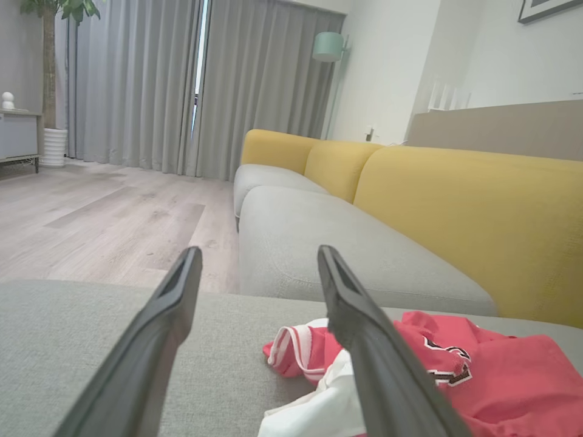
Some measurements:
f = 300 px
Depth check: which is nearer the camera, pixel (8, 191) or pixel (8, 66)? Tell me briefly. Pixel (8, 191) is nearer the lens.
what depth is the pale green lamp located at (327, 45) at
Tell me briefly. Looks like 291 cm.
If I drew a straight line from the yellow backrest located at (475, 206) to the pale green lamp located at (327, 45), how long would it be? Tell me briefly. Roughly 257 cm.
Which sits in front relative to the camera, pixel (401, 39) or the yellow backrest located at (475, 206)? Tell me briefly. The yellow backrest located at (475, 206) is closer.
